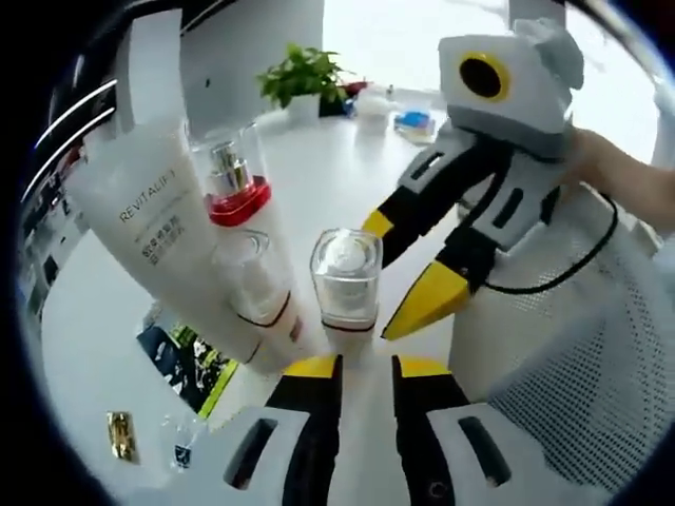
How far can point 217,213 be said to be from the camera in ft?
0.328

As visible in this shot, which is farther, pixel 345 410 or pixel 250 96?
pixel 250 96

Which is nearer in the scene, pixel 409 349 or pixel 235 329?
pixel 235 329

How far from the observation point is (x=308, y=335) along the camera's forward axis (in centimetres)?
18.7

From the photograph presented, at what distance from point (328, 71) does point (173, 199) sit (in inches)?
35.72

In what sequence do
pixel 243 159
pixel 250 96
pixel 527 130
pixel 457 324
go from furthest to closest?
pixel 250 96 > pixel 457 324 > pixel 243 159 > pixel 527 130

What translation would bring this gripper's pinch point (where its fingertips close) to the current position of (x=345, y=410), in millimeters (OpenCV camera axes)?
(-8, 65, 18)

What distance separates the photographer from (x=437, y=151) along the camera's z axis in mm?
123

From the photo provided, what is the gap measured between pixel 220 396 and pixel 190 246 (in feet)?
0.469

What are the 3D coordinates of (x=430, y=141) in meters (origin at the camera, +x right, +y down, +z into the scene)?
(0.211, -0.344, 0.567)

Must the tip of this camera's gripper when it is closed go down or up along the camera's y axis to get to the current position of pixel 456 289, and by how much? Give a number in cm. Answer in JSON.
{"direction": "up", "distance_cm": 3.7}

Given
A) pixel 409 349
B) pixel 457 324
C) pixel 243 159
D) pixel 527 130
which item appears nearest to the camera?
pixel 527 130

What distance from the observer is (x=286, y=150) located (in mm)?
526

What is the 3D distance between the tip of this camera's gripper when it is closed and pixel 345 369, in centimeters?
5.9

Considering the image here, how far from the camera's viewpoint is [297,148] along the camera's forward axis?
0.532 meters

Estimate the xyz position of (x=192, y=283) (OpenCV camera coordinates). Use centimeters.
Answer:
(-7.7, 1.1, 8.2)

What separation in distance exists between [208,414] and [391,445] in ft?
0.503

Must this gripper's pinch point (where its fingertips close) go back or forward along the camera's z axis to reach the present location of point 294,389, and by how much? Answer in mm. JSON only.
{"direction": "back", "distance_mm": 54}

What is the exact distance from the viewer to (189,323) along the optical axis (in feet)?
0.289

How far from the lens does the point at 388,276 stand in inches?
9.22

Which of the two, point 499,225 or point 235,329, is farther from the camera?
point 235,329

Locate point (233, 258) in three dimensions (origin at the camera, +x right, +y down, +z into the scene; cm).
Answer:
(-5.6, 0.0, 8.9)

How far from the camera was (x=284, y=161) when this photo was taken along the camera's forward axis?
463 millimetres

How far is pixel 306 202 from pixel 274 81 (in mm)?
720

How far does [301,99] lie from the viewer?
67.6 cm

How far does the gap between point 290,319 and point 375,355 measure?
0.087 meters

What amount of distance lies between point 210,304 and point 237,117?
291.6cm
